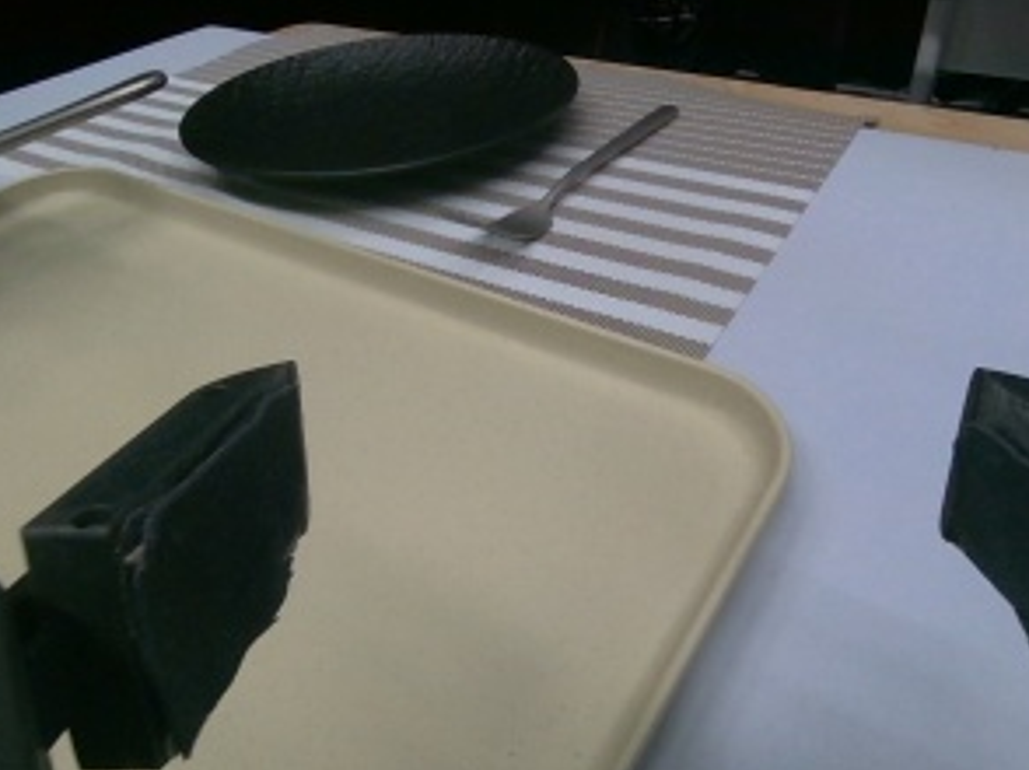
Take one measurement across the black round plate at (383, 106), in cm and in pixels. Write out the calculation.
Real size ≈ 20.5 cm
Opposite edges: (185, 144), (572, 67)
Size in the image = sqrt((572 - 185)^2 + (144 - 67)^2) = 395 px
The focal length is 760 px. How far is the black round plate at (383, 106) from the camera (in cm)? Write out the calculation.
Distance = focal length * real size / size in the image = 760 * 20.5 / 395 = 39.4 cm
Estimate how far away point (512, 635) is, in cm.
17.3
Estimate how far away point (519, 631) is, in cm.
17.4
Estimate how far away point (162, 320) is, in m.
0.28
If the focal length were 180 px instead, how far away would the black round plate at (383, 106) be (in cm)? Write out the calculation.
Distance = focal length * real size / size in the image = 180 * 20.5 / 395 = 9.3 cm
